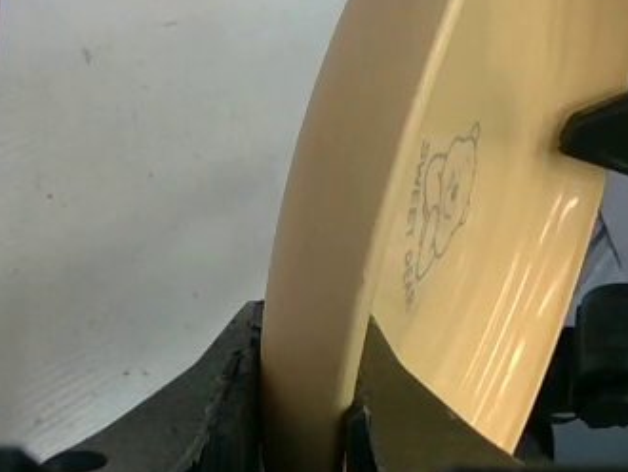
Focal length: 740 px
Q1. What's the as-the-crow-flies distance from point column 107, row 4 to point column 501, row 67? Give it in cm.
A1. ~26.0 centimetres

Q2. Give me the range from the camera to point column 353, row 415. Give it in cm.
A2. ~9.0 centimetres

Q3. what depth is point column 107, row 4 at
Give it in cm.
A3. ~39.3 centimetres

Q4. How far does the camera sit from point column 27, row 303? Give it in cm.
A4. ~32.9 centimetres

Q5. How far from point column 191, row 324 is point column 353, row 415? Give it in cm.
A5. ~30.8 centimetres

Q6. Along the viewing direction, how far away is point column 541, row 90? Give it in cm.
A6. ~22.7 centimetres

